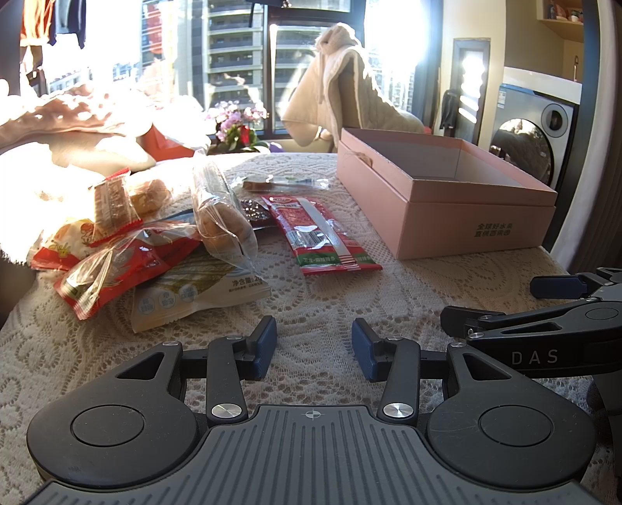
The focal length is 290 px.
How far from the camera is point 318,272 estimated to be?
19.7 cm

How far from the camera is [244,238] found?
0.175m

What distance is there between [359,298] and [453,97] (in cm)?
228.8

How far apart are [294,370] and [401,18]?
2605mm

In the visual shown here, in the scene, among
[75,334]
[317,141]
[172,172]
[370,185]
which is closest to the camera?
[75,334]

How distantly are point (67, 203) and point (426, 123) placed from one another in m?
2.587

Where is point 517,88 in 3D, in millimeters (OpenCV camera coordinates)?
(1204, -983, 1169)

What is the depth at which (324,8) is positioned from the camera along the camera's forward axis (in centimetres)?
157.6

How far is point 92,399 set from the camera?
0.052 metres

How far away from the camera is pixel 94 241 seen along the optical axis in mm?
201

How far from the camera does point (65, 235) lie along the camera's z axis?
199mm

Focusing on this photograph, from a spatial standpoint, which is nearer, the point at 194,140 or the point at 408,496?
the point at 408,496

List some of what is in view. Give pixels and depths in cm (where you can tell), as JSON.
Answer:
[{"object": "clear bread bag", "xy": [224, 216]}, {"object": "red spicy-strip packet", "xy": [322, 236], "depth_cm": 23.0}, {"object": "open pink cardboard box", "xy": [446, 208], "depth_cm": 20.6}]

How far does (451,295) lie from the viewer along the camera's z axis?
0.196 meters

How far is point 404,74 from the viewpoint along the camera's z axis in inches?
81.59

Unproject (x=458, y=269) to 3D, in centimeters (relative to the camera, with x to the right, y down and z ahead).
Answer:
(12.3, 1.1, 22.3)

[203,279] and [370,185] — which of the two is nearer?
[203,279]

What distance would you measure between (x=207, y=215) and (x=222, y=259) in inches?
1.22
